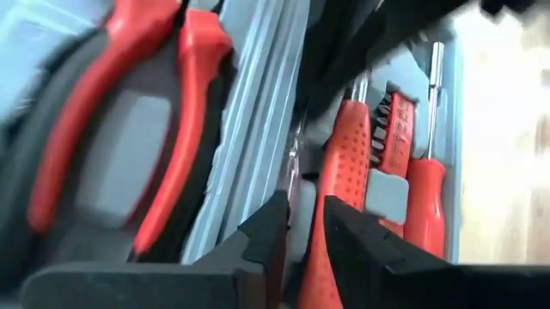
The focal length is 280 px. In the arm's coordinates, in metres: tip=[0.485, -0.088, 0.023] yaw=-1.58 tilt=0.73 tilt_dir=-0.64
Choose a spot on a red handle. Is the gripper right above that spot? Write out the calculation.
Red handle: pixel (345, 172)
Where the gripper would land: (298, 205)
Offset right in the picture ≈ 0.021 m
Offset up in the picture ≈ 0.015 m
Picture right, in the arm's axes = (cos(yaw), sin(yaw)) = (cos(-1.58), sin(-1.58)) = (-0.009, -1.000)
Picture up, in the arm's axes = (-sin(yaw), cos(yaw)) = (1.000, -0.009)
Move = offset right × picture right + offset up × picture up = 0.021 × (-0.009, -1.000) + 0.015 × (1.000, -0.009) = (0.015, -0.021) m
New position = tip + move = (0.485, -0.088) + (0.015, -0.021) = (0.500, -0.109) m
Distance to move = √(0.015² + (-0.021)²) = 0.026 m
Lined up (within 0.02 m)? 0.026 ≥ 0.02, so no
